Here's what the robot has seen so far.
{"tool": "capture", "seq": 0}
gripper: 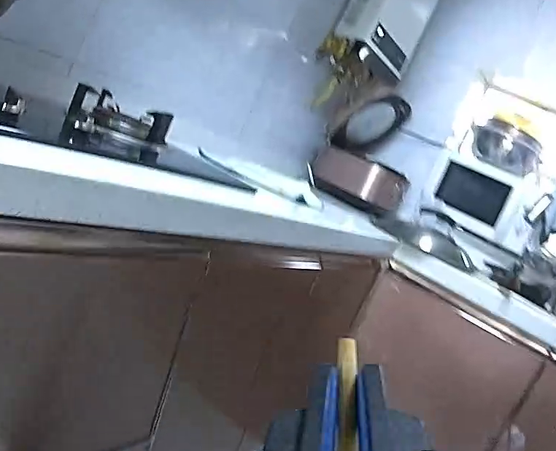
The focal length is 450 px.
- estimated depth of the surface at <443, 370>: 95.0 cm
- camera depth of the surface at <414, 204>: 159.3 cm
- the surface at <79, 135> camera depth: 49.6 cm
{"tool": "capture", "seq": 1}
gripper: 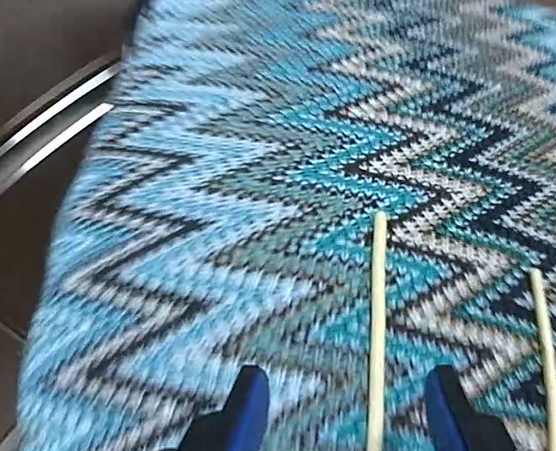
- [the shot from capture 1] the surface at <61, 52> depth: 28.4 cm
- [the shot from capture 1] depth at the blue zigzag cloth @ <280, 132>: 22.8 cm
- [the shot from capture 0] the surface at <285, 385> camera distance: 93.1 cm
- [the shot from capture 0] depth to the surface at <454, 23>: 157.7 cm
